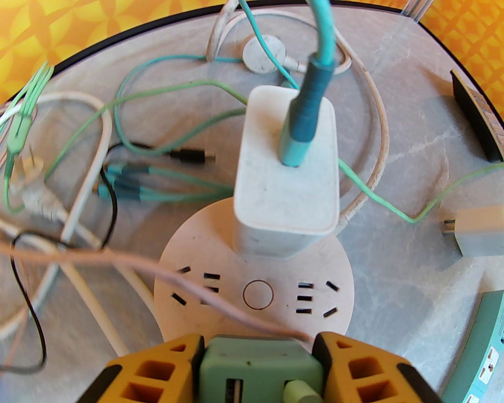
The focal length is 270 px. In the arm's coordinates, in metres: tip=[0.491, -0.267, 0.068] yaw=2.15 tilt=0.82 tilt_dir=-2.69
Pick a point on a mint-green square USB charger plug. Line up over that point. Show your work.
Mint-green square USB charger plug: at (260, 368)
Going straight down, the gripper lands at: (236, 330)
Offset right in the picture ~ 0.003 m
Offset up in the picture ~ -0.009 m
Picture right, in the arm's axes = (cos(yaw), sin(yaw)) = (cos(2.15), sin(2.15)) = (-0.547, 0.837)
Picture up, in the arm's axes = (-sin(yaw), cos(yaw)) = (-0.837, -0.547)
Move = offset right * picture right + offset up * picture up = 0.003 * (-0.547, 0.837) + (-0.009) * (-0.837, -0.547) = (0.006, 0.007) m
Goal = tip + move = (0.491, -0.267) + (0.006, 0.007) = (0.497, -0.260) m
Distance to move = sqrt(0.006**2 + 0.007**2) = 0.009 m
Lined up already (within 0.02 m)? 0.009 < 0.02, so yes
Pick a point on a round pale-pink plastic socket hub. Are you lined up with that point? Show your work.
Round pale-pink plastic socket hub: at (197, 252)
Going straight down, the gripper lands at: (236, 330)
Offset right in the picture ~ -0.017 m
Offset up in the picture ~ 0.035 m
Picture right, in the arm's axes = (cos(yaw), sin(yaw)) = (cos(2.15), sin(2.15)) = (-0.547, 0.837)
Picture up, in the arm's axes = (-sin(yaw), cos(yaw)) = (-0.837, -0.547)
Move = offset right * picture right + offset up * picture up = -0.017 * (-0.547, 0.837) + 0.035 * (-0.837, -0.547) = (-0.020, -0.033) m
Goal = tip + move = (0.491, -0.267) + (-0.020, -0.033) = (0.471, -0.300) m
Distance to move = sqrt((-0.020)**2 + (-0.033)**2) = 0.039 m
Lined up (within 0.02 m)? 0.039 >= 0.02, so no
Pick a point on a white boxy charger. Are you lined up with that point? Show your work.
White boxy charger: at (285, 189)
Going straight down, the gripper lands at: (236, 330)
Offset right in the picture ~ 0.010 m
Offset up in the picture ~ 0.044 m
Picture right, in the arm's axes = (cos(yaw), sin(yaw)) = (cos(2.15), sin(2.15)) = (-0.547, 0.837)
Picture up, in the arm's axes = (-sin(yaw), cos(yaw)) = (-0.837, -0.547)
Move = offset right * picture right + offset up * picture up = 0.010 * (-0.547, 0.837) + 0.044 * (-0.837, -0.547) = (-0.042, -0.016) m
Goal = tip + move = (0.491, -0.267) + (-0.042, -0.016) = (0.449, -0.283) m
Distance to move = sqrt((-0.042)**2 + (-0.016)**2) = 0.045 m
Lined up (within 0.02 m)? 0.045 >= 0.02, so no
